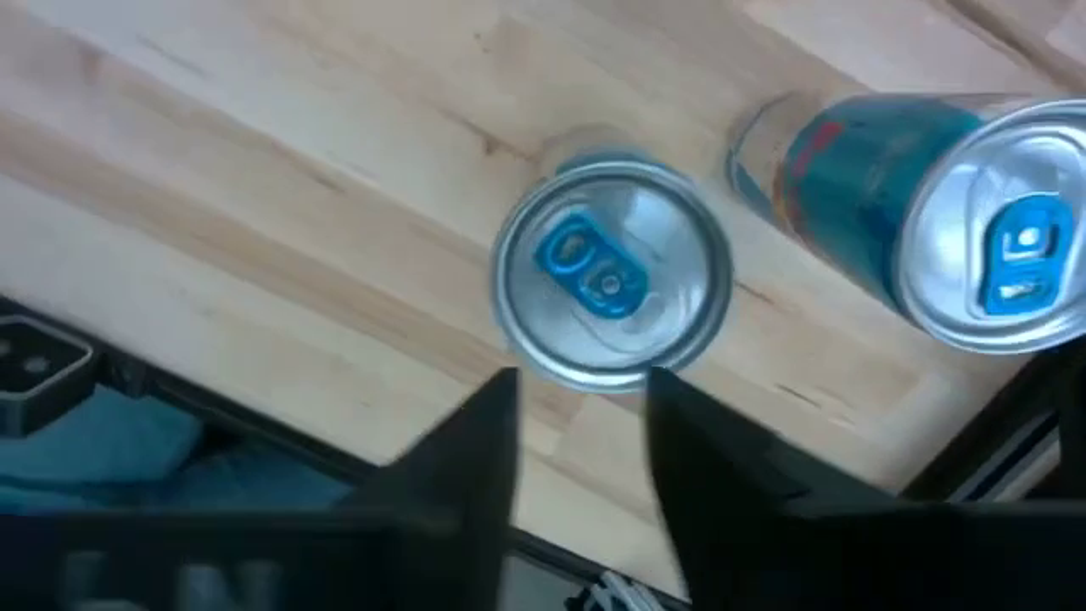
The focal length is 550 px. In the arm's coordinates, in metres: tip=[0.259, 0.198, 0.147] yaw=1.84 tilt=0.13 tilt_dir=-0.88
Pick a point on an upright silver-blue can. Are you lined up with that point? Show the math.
Upright silver-blue can: at (613, 279)
Spot straight below the gripper: (594, 350)
Error right in the picture ~ 0.004 m
Error up in the picture ~ 0.018 m
Picture right, in the arm's axes = (cos(yaw), sin(yaw)) = (cos(1.84), sin(1.84)) = (-0.266, 0.964)
Picture up, in the arm's axes = (-sin(yaw), cos(yaw)) = (-0.964, -0.266)
Move = error right * picture right + error up * picture up = 0.004 * (-0.266, 0.964) + 0.018 * (-0.964, -0.266) = (-0.018, -0.001) m
New position = tip + move = (0.259, 0.198) + (-0.018, -0.001) = (0.241, 0.197) m
Length of the move = sqrt((-0.018)**2 + (-0.001)**2) = 0.018 m
Lined up (within 0.02 m)? 0.018 < 0.02, so yes
